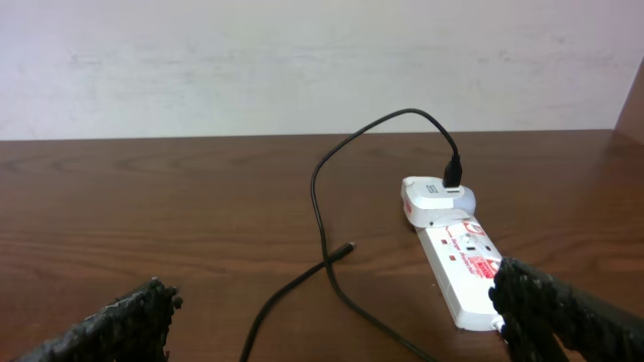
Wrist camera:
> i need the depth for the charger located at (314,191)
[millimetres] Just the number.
443
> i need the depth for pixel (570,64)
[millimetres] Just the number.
544
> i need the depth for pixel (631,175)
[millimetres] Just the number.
466
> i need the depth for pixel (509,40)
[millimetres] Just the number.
526
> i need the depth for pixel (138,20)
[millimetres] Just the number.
517
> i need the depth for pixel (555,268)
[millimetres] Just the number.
318
